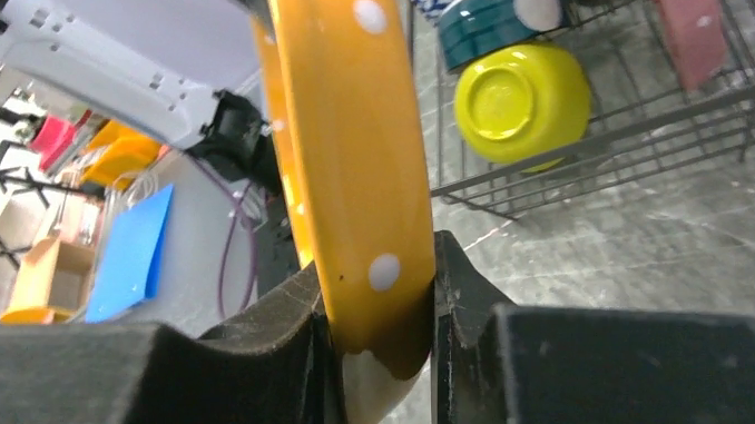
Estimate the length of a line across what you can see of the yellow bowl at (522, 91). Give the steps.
True size: about 10.7 cm
Opposite edges: (456, 123), (586, 79)
Size in pixels = sqrt((586 - 456)^2 + (123 - 79)^2) = 137 px
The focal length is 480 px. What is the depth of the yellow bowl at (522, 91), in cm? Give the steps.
Distance from the camera = focal length * true size / size in pixels = 480 * 10.7 / 137 = 37.5 cm
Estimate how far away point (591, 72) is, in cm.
44.6
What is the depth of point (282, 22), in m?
0.08
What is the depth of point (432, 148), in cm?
52.6
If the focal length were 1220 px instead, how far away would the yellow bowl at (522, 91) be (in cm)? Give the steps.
Distance from the camera = focal length * true size / size in pixels = 1220 * 10.7 / 137 = 95.3 cm
